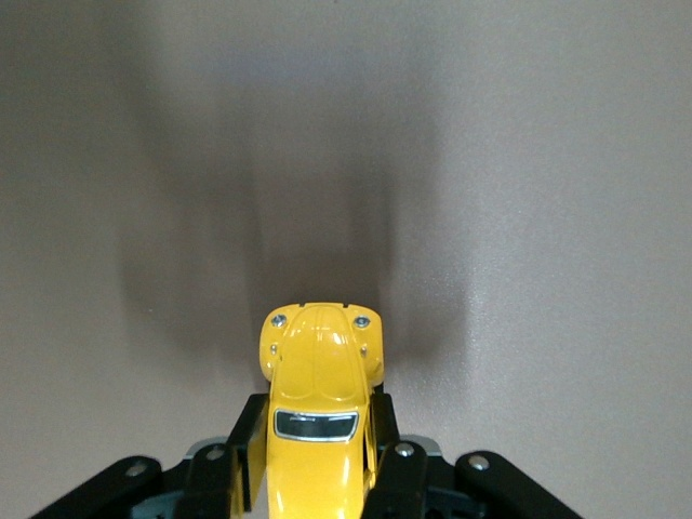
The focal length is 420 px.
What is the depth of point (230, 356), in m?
0.175
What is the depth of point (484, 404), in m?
0.170
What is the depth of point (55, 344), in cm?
18.0
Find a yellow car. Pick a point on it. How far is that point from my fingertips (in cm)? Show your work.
Where the fingertips would meet: at (321, 413), depth ≈ 16.4 cm
Yellow car: at (320, 348), depth ≈ 14.4 cm
Forward = object depth - fingertip depth = 14.4 - 16.4 = -2.0 cm
Right of the fingertips ≈ 0.1 cm
Down from the fingertips ≈ -3.0 cm
Total distance = √(forward² + right² + down²) = √((-2.0)² + 0.1² + (-3.0)²) = 3.6 cm
